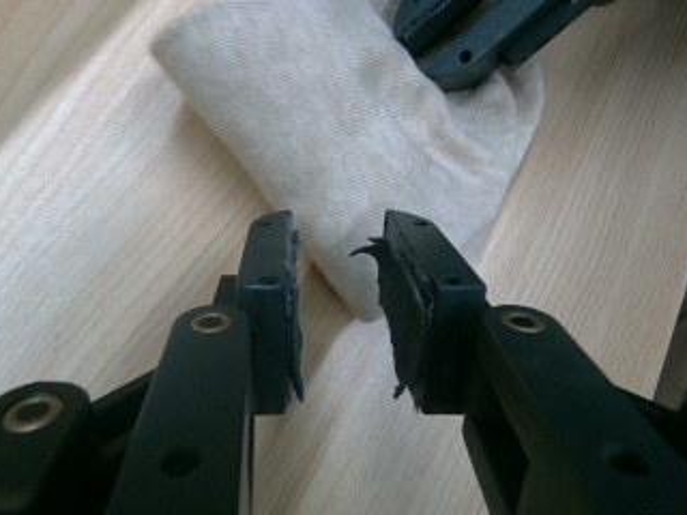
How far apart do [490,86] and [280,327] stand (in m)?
0.097

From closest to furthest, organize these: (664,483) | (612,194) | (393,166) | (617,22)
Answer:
1. (664,483)
2. (393,166)
3. (612,194)
4. (617,22)

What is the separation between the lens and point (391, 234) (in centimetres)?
9.6

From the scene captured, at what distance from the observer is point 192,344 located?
0.066m

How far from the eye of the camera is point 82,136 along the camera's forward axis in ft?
0.390

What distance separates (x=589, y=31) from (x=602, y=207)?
7.0 cm

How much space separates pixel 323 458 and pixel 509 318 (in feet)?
0.220

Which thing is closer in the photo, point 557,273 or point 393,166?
point 393,166

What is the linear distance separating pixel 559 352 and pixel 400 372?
2.9cm

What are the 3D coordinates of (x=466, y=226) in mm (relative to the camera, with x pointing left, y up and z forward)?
(-30, 8, 119)

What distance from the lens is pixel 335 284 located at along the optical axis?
0.111m

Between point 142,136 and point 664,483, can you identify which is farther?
point 142,136

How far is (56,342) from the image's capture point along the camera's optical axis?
106mm

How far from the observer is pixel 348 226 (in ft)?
0.334

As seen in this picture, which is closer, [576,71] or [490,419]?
[490,419]

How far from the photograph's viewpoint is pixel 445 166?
113 mm

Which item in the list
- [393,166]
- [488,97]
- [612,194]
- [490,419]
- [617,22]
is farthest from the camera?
[617,22]

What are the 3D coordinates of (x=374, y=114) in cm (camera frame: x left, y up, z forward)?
(-0.7, 3.4, 11.1)

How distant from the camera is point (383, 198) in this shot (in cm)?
10.3

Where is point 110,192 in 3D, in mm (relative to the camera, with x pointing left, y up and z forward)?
(61, 17, 118)

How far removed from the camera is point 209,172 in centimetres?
12.7

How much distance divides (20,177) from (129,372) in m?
0.058
